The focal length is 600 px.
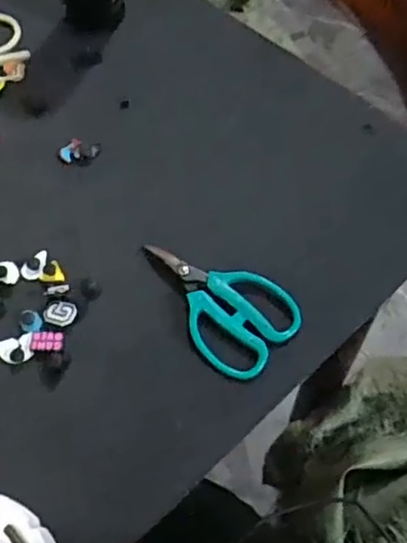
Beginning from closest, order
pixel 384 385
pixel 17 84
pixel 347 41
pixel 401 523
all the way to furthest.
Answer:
pixel 17 84 < pixel 401 523 < pixel 384 385 < pixel 347 41

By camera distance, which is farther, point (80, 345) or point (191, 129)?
point (191, 129)

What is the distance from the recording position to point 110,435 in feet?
1.441

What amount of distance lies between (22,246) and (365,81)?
133.7 cm

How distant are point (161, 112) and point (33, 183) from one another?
146 mm

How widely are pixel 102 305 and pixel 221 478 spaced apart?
724mm

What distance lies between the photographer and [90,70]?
63.1 centimetres

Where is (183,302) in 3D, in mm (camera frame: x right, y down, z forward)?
(-16, 25, 488)

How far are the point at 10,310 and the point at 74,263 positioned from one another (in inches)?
2.58

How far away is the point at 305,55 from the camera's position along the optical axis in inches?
65.38

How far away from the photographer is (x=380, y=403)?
890 mm

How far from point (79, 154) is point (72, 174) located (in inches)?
0.84

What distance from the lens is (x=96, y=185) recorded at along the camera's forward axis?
1.846 ft

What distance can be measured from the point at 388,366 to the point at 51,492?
679mm

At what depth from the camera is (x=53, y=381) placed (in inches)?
18.36

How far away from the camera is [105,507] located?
408mm

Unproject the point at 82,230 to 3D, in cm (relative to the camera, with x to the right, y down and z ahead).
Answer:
(-10.8, -3.6, 53.7)

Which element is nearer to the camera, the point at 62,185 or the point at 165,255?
the point at 165,255

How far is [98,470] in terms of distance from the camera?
1.392ft

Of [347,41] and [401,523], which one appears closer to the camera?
[401,523]

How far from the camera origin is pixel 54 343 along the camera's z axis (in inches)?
18.89

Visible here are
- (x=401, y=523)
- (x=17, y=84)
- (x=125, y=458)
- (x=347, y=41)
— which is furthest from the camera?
(x=347, y=41)

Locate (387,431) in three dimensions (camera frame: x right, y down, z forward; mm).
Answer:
(277, 239, 874)
